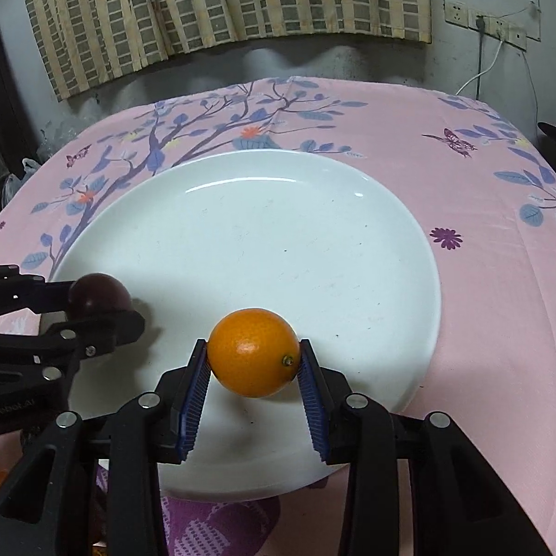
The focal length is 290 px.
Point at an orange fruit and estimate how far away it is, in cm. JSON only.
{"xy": [253, 352], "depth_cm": 10.1}
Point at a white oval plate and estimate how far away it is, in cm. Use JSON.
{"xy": [302, 237], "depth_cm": 19.8}
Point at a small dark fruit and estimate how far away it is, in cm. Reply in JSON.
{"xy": [94, 293], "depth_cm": 13.3}
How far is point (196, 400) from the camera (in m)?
0.086
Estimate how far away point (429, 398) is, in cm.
11.5
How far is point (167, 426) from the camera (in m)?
0.068
